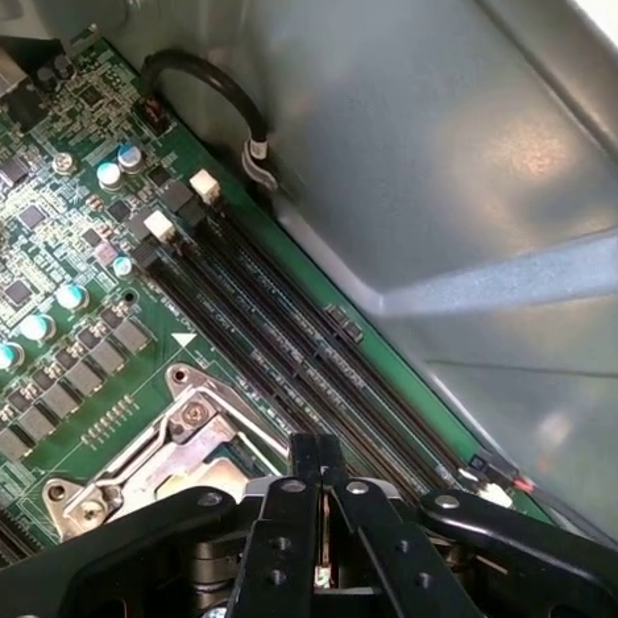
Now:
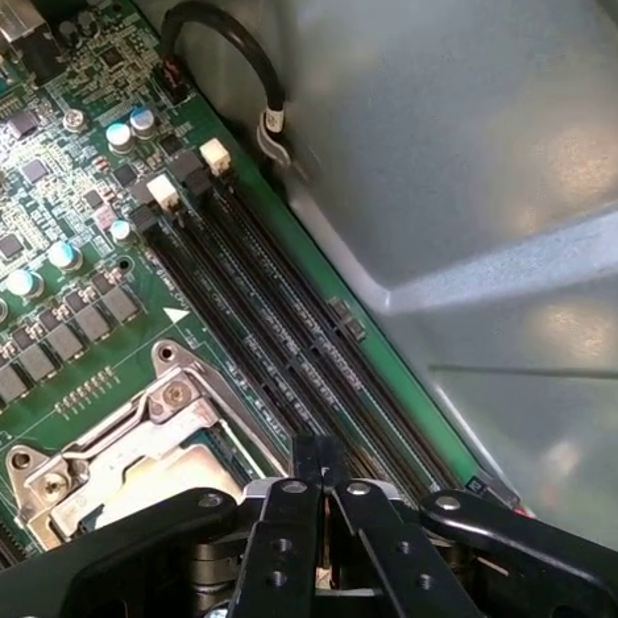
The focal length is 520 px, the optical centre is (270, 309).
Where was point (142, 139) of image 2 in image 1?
[131, 173]
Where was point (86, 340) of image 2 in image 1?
[103, 373]
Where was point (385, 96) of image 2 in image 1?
[367, 138]
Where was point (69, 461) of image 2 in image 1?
[102, 489]
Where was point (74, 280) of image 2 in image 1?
[84, 317]
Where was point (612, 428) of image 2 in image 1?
[595, 415]
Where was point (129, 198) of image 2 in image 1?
[126, 232]
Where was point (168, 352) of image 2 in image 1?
[181, 374]
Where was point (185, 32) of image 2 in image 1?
[163, 74]
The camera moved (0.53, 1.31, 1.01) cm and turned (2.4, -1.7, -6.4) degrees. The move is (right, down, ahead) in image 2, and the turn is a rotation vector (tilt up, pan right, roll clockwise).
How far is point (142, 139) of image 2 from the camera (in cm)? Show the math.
Match in image 1: (131, 173)
Lens distortion: small
Corrected for the turn = (131, 173) rotated by (-2.4, 1.7, 6.4) degrees = (163, 183)
Shift in y = 183 - 139 = 44 px
Pixels from centre = 183 - 309 = -126 px
Depth = (focal length · move down - pixels from centre · move ahead) / shift = (520 · 1.31 - (-126) · 1.01) / 44 = (681.2 - (-127.26)) / 44 = 808.46 / 44 = 18.4 cm
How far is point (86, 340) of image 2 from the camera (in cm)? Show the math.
Match in image 1: (103, 373)
Lens distortion: small
Corrected for the turn = (103, 373) rotated by (-2.4, 1.7, 6.4) degrees = (112, 376)
Shift in y = 376 - 340 = 36 px
Pixels from centre = 376 - 309 = 67 px
Depth = (focal length · move down - pixels from centre · move ahead) / shift = (520 · 1.31 - 67 · 1.01) / 36 = (681.2 - 67.67) / 36 = 613.53 / 36 = 17.0 cm
